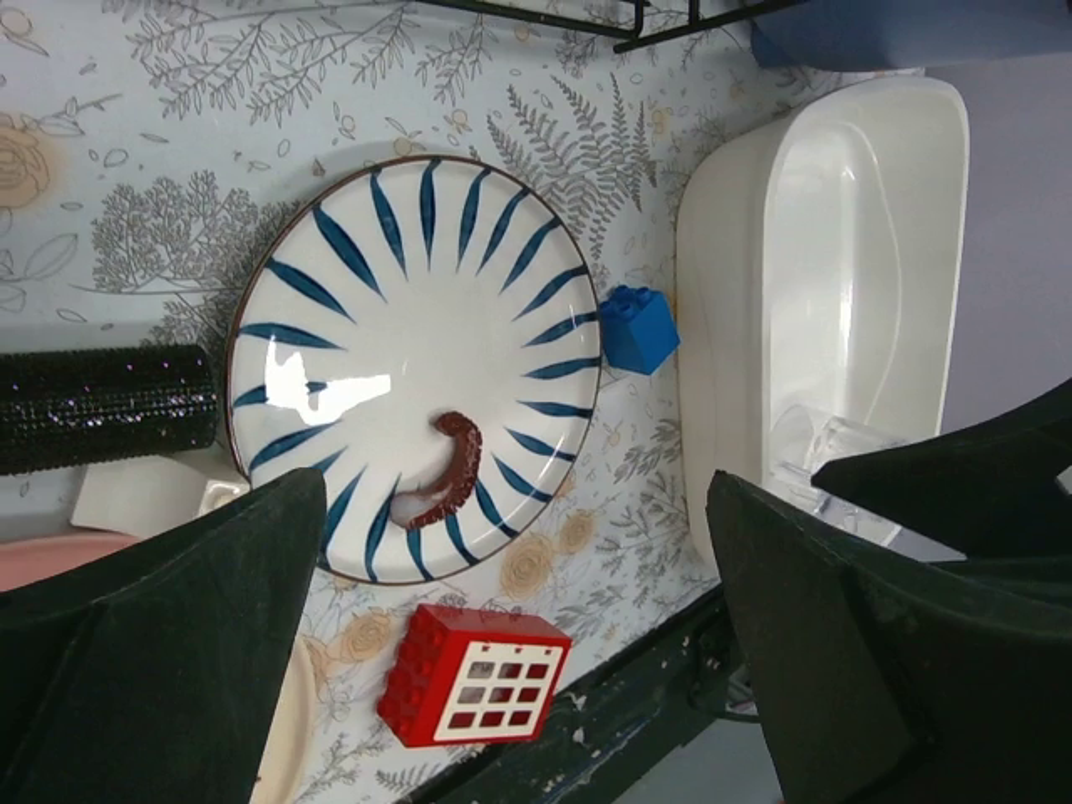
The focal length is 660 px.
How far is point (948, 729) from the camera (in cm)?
6.6
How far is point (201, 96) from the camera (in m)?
0.24
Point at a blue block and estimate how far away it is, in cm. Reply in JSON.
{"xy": [642, 339], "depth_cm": 37.1}
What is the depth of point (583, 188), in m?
0.36
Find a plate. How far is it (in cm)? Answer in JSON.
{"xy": [426, 292], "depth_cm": 30.7}
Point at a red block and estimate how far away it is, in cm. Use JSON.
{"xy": [474, 677], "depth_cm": 34.3}
